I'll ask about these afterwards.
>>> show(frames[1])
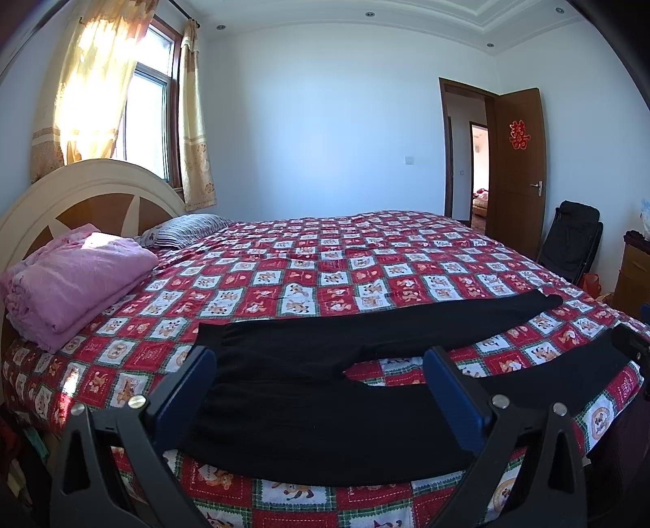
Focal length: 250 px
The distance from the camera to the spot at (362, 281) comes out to 68.0 centimetres.
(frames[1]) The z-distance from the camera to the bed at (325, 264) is 78.9 centimetres.
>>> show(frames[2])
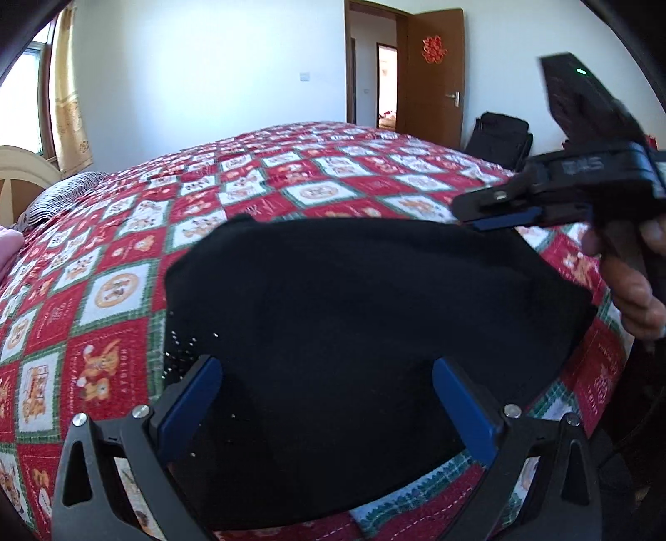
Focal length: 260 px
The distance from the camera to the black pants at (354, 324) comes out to 11.4 centimetres.
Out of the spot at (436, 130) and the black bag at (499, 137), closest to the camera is the black bag at (499, 137).
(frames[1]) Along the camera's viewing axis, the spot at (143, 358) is 37.1 centimetres out.
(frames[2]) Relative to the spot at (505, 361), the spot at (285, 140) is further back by 67.6 centimetres.
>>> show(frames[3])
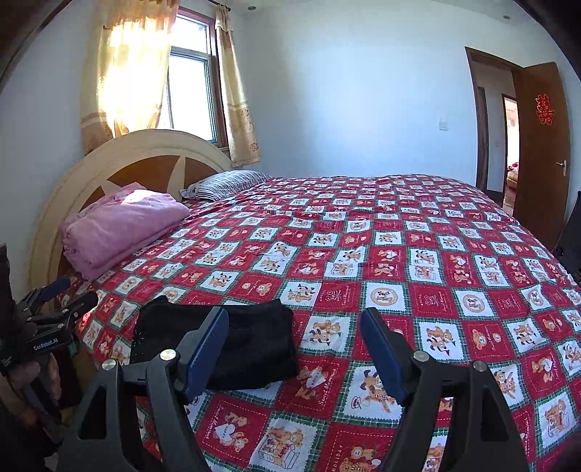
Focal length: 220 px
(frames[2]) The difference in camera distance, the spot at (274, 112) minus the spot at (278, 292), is 179.4 centimetres.
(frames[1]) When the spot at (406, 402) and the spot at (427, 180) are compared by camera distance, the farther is the spot at (427, 180).
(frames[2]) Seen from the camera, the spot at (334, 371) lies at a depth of 10.1 centimetres.
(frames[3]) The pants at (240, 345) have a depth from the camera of 30.9 centimetres.
